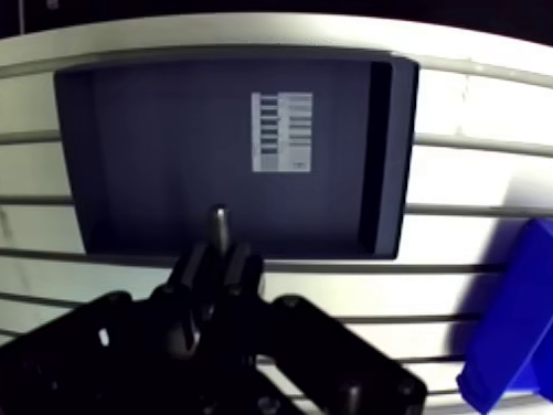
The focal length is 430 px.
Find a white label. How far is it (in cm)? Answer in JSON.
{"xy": [282, 109], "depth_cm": 24.5}
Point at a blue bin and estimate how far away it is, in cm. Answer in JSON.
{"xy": [531, 338], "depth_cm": 25.5}
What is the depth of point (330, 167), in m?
0.262
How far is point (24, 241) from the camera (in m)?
0.293
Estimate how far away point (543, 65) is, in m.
0.235
